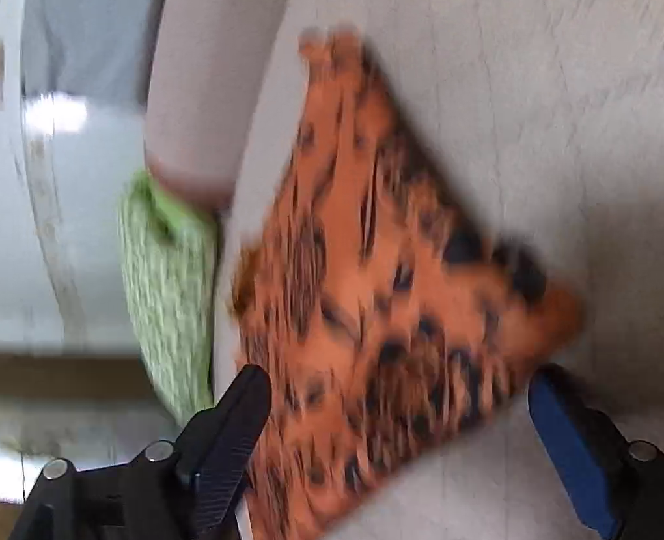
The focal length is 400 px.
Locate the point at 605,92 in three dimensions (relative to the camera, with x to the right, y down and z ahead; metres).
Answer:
(0.081, -0.054, 0.091)

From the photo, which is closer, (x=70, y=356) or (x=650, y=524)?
(x=650, y=524)

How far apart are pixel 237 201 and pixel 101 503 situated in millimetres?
686

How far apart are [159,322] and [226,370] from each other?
194mm

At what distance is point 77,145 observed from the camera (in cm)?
91.4

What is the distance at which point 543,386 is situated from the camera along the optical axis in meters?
0.10

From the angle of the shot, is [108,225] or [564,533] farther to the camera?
[108,225]

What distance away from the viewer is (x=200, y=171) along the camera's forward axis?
0.75m

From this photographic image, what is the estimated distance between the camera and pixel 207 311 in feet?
2.77

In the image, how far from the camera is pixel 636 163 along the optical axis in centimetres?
8.4

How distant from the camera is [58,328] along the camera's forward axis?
4.433 ft

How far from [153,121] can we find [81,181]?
0.48 meters

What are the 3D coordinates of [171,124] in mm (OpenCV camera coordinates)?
(-317, -272, 690)

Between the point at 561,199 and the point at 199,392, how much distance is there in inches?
37.82

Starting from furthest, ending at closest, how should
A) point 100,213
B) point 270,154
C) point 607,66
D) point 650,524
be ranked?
point 100,213, point 270,154, point 607,66, point 650,524

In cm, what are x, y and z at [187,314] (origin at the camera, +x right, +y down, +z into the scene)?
(-30.8, 9.5, 80.8)

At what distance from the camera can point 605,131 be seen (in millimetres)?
93

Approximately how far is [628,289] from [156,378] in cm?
98.4

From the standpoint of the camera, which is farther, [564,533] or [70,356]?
[70,356]

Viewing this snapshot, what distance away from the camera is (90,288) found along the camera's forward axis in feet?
4.23

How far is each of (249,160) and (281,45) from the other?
0.642 feet

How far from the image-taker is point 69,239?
1.12 meters

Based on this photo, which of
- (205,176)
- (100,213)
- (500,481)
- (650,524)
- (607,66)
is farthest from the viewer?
(100,213)
